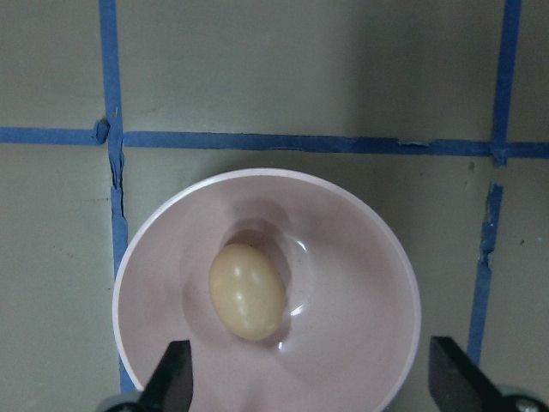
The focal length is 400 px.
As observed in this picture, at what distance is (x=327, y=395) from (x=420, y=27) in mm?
217

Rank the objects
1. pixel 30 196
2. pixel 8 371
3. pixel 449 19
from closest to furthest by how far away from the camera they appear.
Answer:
pixel 449 19
pixel 30 196
pixel 8 371

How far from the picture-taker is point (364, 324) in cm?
22.7

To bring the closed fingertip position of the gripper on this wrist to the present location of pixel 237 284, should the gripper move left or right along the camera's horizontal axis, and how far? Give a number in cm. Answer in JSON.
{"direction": "left", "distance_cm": 3.5}

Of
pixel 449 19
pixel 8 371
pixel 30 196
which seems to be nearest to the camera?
pixel 449 19

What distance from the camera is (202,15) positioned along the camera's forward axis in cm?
22.9

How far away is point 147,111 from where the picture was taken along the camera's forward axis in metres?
0.24

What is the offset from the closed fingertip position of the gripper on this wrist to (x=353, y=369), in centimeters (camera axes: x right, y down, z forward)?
(3.0, 3.3, 6.1)

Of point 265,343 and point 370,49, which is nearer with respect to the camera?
point 370,49

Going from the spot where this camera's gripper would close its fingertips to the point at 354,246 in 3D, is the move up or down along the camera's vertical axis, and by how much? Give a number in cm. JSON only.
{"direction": "up", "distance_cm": 3.5}

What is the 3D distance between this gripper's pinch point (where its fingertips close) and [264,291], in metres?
0.07

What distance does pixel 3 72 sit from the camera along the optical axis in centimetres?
23.6

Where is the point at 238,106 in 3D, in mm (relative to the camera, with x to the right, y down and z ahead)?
(-24, -59, 240)

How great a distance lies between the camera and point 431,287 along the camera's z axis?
0.26 metres

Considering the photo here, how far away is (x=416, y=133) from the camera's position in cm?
24.3

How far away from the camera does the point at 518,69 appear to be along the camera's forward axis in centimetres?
23.5

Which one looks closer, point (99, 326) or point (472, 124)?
point (472, 124)

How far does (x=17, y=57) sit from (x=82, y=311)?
0.16 meters

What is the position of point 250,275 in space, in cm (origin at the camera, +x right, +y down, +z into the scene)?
(-1.5, 4.0, 22.4)

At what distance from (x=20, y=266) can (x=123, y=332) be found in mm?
117

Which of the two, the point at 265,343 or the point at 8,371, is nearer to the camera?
the point at 265,343

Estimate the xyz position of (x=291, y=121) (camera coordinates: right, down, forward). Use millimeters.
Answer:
(8, -51, 241)

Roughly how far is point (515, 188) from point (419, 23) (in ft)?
0.39

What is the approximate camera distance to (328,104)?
0.24 metres

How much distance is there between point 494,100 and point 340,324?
164 mm

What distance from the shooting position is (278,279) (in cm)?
23.5

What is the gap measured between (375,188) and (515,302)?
4.88 inches
